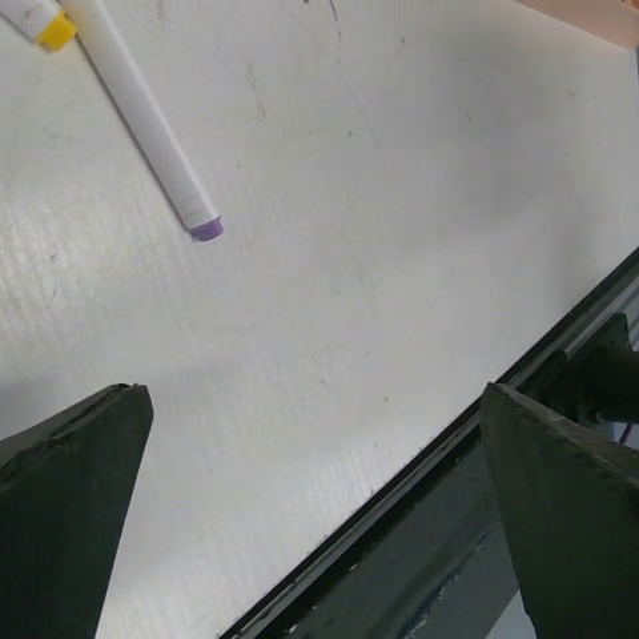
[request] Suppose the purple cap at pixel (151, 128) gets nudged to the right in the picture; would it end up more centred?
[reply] yes
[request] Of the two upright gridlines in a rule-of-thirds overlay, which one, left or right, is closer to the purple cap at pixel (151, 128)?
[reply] left
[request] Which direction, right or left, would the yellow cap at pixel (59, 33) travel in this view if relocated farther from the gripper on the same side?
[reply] left
